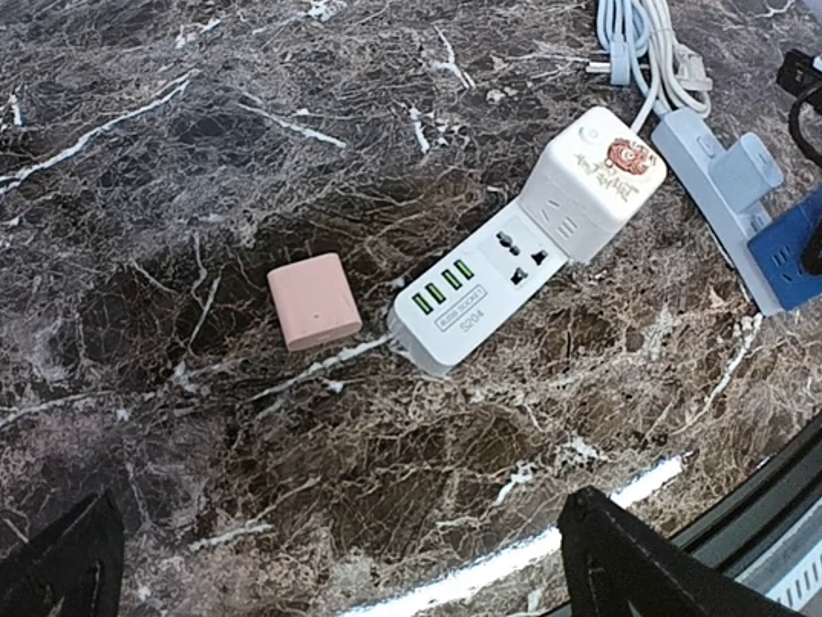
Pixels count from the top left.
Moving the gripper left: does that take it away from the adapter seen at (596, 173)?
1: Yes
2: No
1

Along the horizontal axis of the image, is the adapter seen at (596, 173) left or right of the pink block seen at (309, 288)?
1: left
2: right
2

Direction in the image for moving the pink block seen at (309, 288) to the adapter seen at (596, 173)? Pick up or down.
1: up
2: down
1

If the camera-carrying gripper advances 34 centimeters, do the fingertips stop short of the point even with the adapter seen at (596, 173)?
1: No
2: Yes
1

